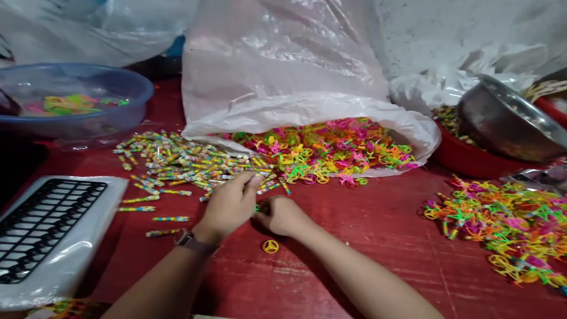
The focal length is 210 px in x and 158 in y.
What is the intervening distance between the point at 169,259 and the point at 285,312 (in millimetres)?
205

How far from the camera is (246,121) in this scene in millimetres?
457

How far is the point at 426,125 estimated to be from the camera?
0.564 meters

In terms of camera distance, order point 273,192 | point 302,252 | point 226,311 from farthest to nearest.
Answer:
1. point 273,192
2. point 302,252
3. point 226,311

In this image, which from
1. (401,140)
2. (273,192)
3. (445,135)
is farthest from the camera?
(401,140)

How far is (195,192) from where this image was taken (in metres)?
0.463

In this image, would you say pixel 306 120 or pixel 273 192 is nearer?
pixel 306 120

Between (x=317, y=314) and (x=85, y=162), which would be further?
(x=85, y=162)

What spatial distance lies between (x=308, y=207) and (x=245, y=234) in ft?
0.513

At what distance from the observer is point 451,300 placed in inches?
12.68

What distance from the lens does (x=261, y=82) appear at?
476 millimetres

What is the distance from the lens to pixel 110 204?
40.1 cm

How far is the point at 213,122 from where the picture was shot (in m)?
0.458

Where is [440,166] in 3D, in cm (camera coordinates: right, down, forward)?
(50.2, 3.1, 66.7)

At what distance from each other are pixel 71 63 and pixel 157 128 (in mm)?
322

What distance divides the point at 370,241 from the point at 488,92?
19.56 inches

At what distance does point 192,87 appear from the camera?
61.5 cm

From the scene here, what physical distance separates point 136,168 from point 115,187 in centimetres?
9.1

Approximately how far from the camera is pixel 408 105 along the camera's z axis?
0.882 meters

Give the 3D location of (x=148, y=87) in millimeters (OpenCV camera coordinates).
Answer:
(-363, -250, 635)

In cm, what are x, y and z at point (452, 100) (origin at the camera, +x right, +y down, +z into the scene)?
(57.5, -25.7, 75.8)

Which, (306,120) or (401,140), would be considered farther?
(401,140)

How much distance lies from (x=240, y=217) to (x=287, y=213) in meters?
0.082
